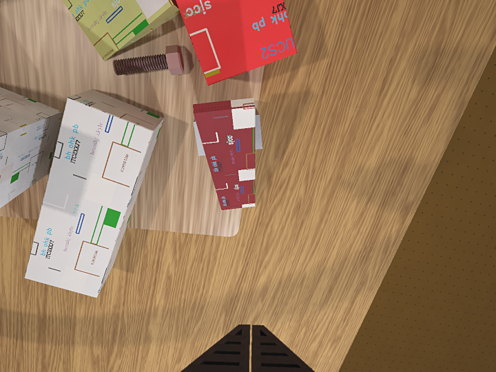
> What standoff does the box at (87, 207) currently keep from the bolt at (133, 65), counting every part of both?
About 27 mm
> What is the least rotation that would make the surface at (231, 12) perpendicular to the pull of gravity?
About 0°
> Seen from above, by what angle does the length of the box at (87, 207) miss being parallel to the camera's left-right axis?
About 66°
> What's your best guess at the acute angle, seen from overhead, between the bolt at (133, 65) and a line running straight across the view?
About 7°
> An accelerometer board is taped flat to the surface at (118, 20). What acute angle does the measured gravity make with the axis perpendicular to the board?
About 34°
